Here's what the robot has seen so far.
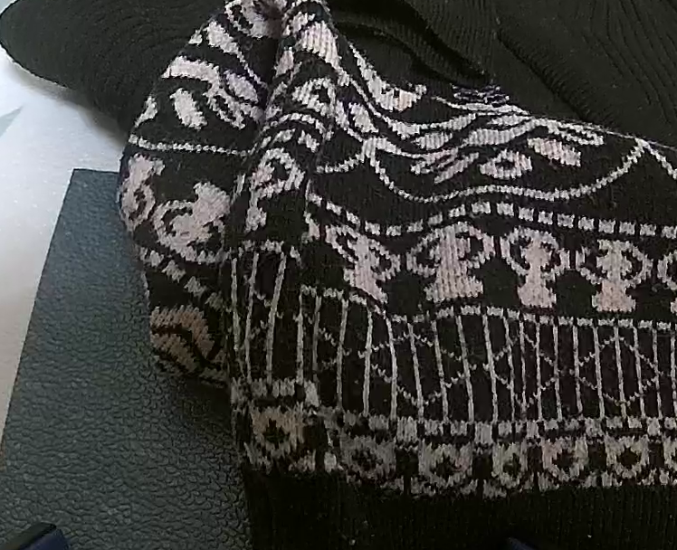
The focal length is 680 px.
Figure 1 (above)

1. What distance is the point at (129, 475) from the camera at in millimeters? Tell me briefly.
Roughly 150 millimetres.
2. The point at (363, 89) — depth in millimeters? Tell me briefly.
Somewhere near 181 millimetres.
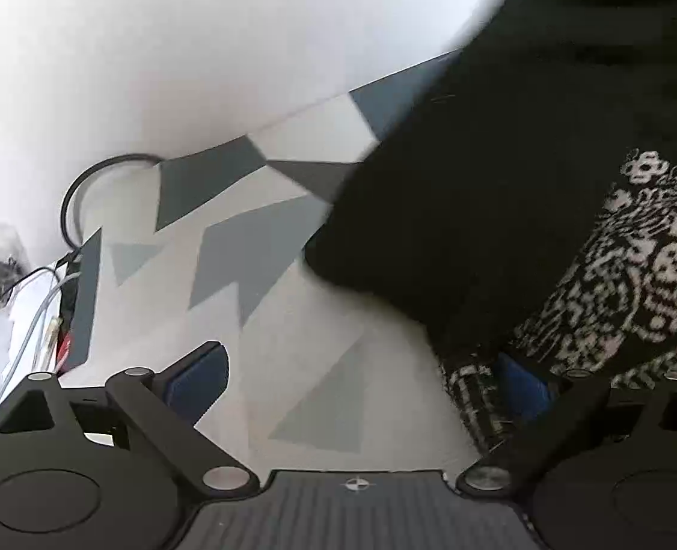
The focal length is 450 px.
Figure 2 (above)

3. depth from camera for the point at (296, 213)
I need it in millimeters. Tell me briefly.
286 millimetres from the camera.
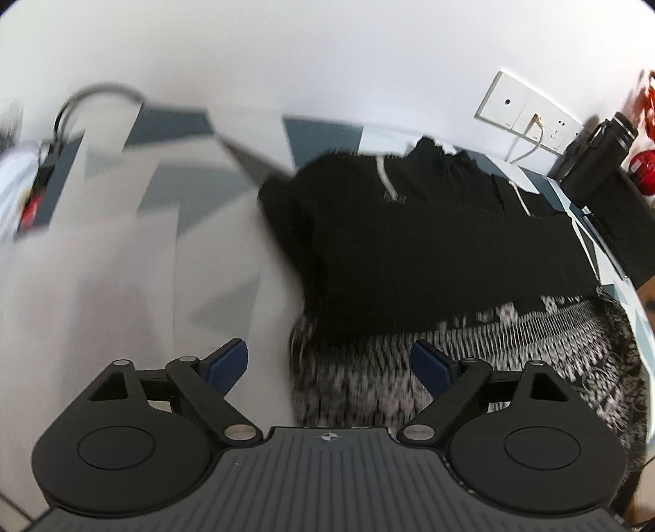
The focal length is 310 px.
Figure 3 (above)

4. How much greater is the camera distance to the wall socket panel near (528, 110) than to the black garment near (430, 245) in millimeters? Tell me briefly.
Estimated 153 millimetres.
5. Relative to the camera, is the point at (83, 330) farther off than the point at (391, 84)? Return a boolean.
False
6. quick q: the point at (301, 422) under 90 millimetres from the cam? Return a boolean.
False
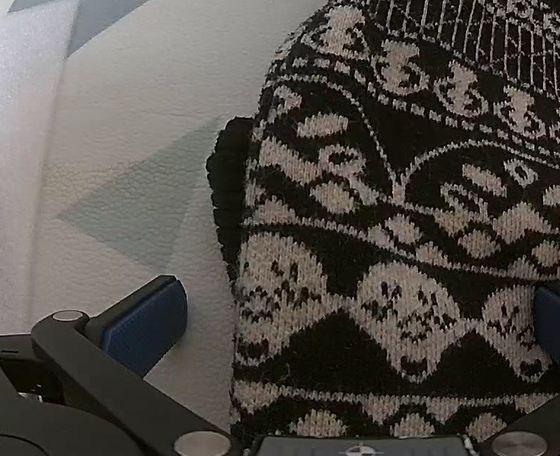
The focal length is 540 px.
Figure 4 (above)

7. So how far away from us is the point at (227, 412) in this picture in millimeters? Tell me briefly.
Maybe 152 millimetres.
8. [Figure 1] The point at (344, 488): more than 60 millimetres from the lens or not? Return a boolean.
True
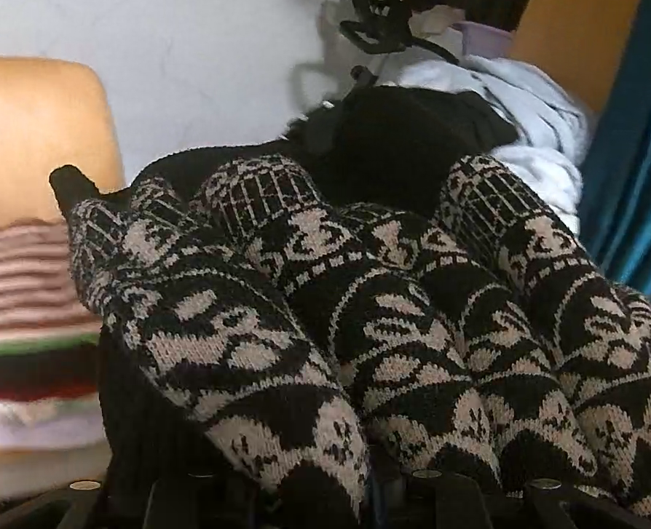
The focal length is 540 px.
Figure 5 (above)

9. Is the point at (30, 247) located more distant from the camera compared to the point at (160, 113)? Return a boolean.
False
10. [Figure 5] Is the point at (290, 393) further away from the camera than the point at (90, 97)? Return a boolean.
False
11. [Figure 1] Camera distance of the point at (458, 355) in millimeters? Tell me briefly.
It's about 139 millimetres away.
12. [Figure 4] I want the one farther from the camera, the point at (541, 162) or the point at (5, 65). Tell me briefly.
The more distant is the point at (5, 65).
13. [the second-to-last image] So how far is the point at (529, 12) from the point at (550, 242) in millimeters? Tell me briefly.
Approximately 91 millimetres.
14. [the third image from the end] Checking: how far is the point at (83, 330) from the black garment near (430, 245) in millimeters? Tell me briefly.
Somewhere around 277 millimetres.
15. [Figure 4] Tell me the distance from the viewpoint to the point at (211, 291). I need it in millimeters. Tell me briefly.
Looks like 166 millimetres.
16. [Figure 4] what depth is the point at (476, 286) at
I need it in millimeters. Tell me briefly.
142 millimetres from the camera.
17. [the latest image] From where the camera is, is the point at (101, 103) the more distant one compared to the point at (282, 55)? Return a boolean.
False
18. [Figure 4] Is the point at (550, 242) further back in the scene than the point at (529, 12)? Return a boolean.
False
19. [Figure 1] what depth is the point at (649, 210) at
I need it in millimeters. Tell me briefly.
It's roughly 151 millimetres from the lens.
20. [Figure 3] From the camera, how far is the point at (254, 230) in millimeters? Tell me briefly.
242 millimetres.
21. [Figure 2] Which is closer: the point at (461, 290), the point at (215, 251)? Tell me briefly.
The point at (461, 290), by the look of it.
